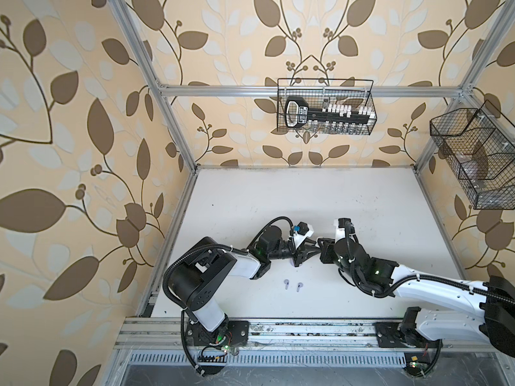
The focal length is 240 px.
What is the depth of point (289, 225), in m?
0.751
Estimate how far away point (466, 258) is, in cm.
93.6
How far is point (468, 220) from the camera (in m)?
0.926
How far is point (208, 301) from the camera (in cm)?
49.8
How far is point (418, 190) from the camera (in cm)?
113.7
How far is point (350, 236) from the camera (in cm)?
70.0
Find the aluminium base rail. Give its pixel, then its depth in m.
(315, 344), 0.746 m
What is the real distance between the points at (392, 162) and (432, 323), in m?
0.828
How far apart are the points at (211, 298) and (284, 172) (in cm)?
80.2
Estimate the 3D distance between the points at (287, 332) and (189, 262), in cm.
44.8
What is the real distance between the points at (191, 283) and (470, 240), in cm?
99.3
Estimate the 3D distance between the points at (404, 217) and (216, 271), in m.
0.853
